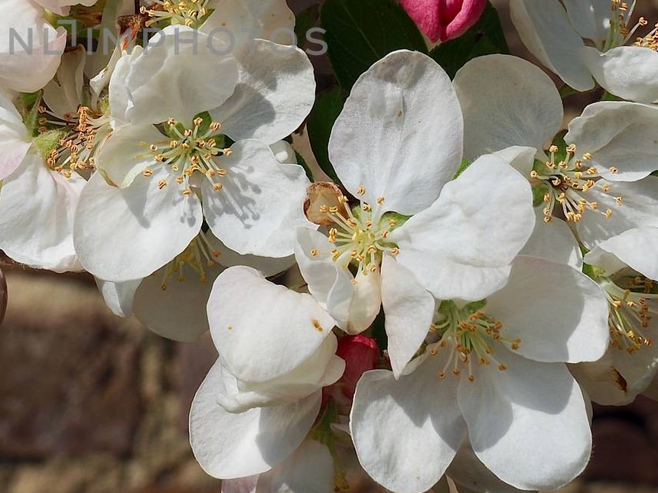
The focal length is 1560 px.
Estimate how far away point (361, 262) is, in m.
0.211
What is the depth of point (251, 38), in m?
0.214
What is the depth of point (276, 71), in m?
0.215
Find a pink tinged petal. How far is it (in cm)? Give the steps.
Pixel: (399, 133)
Edges: (386, 210), (413, 51)
Span in the image = sqrt((413 - 386)^2 + (210 - 51)^2) = 161 px
Physical span ≈ 2.2 cm
Distance = focal length * physical span / span in the image = 1560 * 2.2 / 161 = 21.3 cm
